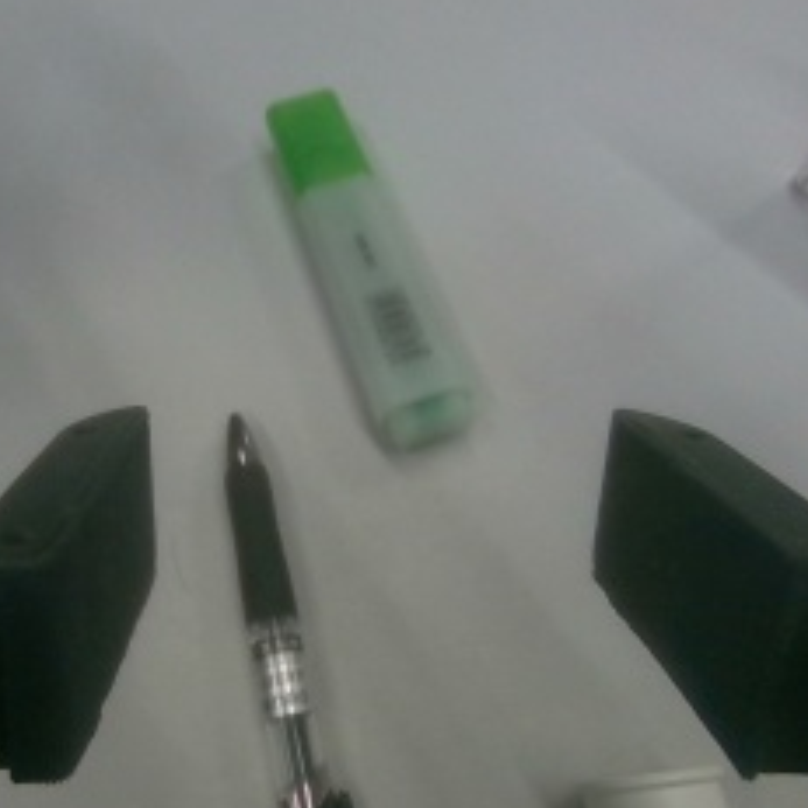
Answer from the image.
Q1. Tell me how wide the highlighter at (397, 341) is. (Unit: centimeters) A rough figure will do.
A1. 3

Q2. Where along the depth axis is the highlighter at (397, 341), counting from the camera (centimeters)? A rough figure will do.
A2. 19

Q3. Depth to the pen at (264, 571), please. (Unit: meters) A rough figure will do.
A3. 0.17

